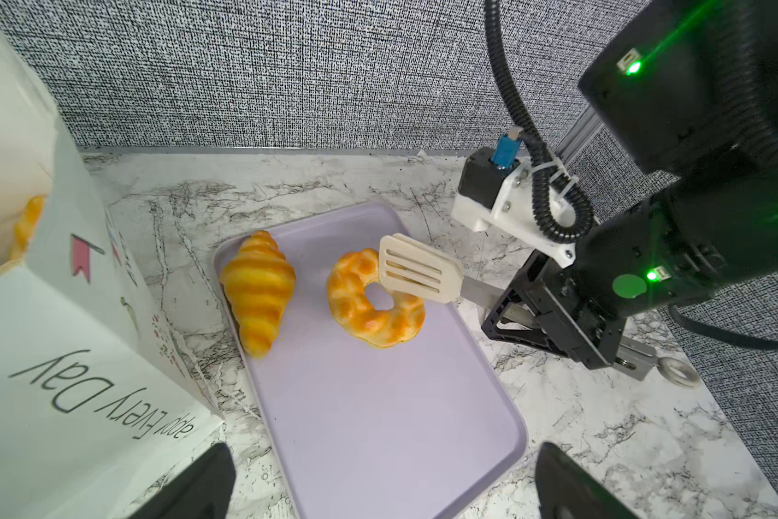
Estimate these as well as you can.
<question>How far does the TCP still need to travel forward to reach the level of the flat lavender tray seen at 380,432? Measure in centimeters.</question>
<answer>Estimated 17.6 centimeters.</answer>
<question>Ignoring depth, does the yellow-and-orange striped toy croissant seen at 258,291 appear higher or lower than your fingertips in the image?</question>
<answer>The yellow-and-orange striped toy croissant seen at 258,291 is higher in the image.</answer>
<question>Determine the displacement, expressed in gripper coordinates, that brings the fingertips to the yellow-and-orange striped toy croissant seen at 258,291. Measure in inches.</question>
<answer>Go 5.1 inches left, 2.8 inches down and 9.4 inches forward.</answer>
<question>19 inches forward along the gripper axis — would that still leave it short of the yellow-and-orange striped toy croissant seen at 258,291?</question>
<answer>no</answer>
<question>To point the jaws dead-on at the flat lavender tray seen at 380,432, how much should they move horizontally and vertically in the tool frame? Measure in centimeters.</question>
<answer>The in-plane displacement from the gripper axis to the flat lavender tray seen at 380,432 amounts to 0.2 centimeters right and 20.4 centimeters down.</answer>
